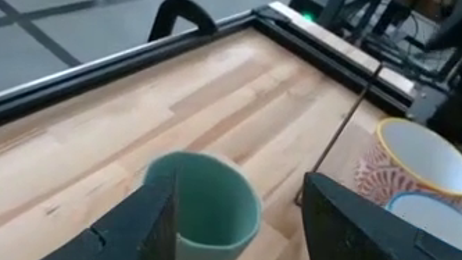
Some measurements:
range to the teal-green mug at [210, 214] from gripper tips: 26.5 cm
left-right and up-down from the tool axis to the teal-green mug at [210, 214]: 0.7 cm left, then 14.6 cm down
